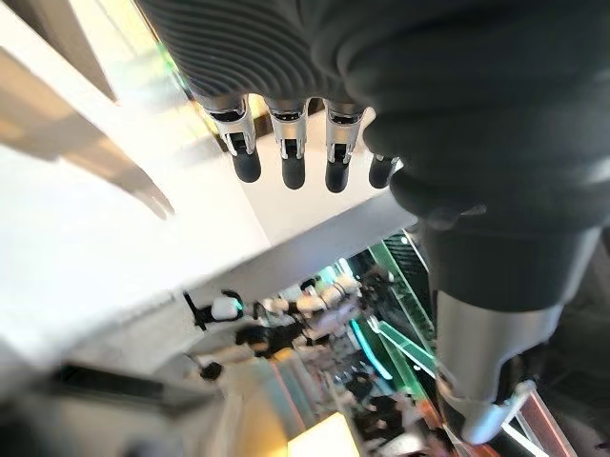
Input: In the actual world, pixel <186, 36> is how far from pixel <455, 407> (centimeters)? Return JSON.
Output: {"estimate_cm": 12.6}
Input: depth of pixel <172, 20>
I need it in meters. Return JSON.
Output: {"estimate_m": 0.066}
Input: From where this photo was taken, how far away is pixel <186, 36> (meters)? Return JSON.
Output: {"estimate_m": 0.069}
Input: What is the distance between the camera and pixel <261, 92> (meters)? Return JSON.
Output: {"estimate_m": 0.089}
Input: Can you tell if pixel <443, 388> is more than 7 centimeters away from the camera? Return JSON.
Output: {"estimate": true}
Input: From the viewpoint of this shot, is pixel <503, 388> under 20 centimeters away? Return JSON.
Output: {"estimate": true}
